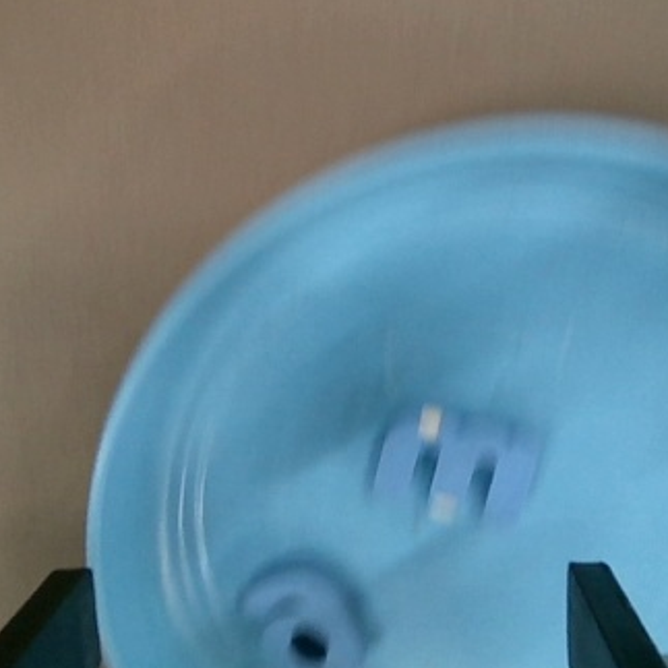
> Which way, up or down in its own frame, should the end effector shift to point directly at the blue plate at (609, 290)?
up
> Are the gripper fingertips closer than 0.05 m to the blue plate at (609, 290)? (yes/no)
no
